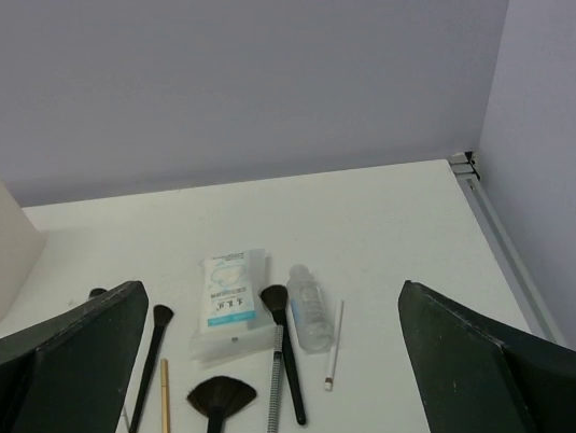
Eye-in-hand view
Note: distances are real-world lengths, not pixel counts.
**Question:** How far off is pixel <464, 3> from pixel <60, 367>?
**Answer:** 27.2 inches

**Question:** How far from the camera would you say pixel <188, 394> is?
**Answer:** 19.1 inches

**Question:** Estimate the camera's range to pixel <60, 367>.
**Answer:** 3.5 inches

**Question:** Looking at this photo, what's the depth of pixel <28, 99>?
**Answer:** 27.5 inches

**Question:** Report the depth value at pixel <180, 222>.
**Answer:** 28.4 inches

**Question:** distance from camera to pixel <336, 46>?
**Answer:** 25.7 inches

**Question:** Give an estimate of the distance between pixel <188, 394> and pixel <336, 46>.
**Answer:** 20.8 inches

